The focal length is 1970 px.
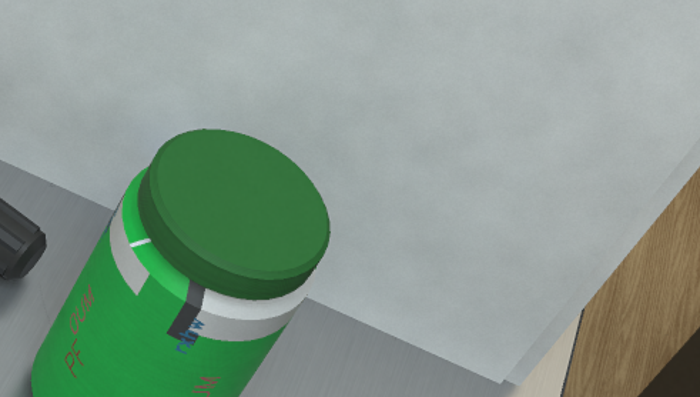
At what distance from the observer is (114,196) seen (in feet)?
2.612

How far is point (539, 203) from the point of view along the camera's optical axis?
764 mm

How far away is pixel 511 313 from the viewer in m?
0.805

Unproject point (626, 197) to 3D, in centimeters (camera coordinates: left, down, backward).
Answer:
(-10.6, 0.0, -75.5)

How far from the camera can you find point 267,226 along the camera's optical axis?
2.150 feet

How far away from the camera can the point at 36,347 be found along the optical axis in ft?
2.420

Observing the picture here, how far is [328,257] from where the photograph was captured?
0.800m

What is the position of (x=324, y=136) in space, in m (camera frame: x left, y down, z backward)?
(0.010, -0.024, -0.759)

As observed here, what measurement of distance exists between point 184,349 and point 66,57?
14.9cm

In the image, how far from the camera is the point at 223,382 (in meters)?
0.678

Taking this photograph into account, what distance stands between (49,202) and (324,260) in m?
0.112

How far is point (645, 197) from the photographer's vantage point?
75.4 centimetres

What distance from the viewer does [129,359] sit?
0.669m

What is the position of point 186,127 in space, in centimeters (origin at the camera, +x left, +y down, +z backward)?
(6.3, -2.7, -76.7)
